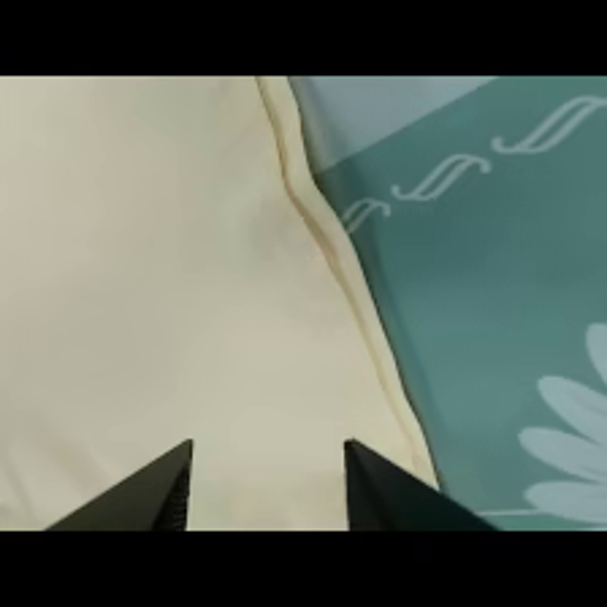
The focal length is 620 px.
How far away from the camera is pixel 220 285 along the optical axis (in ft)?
0.898

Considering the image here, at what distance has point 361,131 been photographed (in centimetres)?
21.4

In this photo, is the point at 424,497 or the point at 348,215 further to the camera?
the point at 348,215

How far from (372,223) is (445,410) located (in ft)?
0.244

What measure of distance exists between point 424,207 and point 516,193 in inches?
1.17

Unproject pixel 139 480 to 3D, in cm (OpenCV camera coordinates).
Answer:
(-3.2, 3.7, 15.8)

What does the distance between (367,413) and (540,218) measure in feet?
0.330

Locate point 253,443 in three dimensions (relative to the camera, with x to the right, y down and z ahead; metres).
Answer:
(-0.005, 0.051, 0.297)

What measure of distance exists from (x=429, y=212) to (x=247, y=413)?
0.427 ft

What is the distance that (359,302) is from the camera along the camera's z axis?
0.234m

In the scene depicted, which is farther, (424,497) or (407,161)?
(407,161)

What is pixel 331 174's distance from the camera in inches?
8.84

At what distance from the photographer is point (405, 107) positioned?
0.202 m

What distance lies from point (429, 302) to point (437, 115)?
62 mm

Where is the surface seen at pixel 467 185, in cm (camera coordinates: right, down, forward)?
(6.5, -4.8, 19.7)

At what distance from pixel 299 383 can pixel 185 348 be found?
0.066 m

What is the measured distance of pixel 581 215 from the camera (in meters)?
0.181

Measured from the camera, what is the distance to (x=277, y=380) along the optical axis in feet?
0.896

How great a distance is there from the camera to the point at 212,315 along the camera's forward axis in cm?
28.3

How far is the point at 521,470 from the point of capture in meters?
0.220

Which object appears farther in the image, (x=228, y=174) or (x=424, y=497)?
(x=228, y=174)
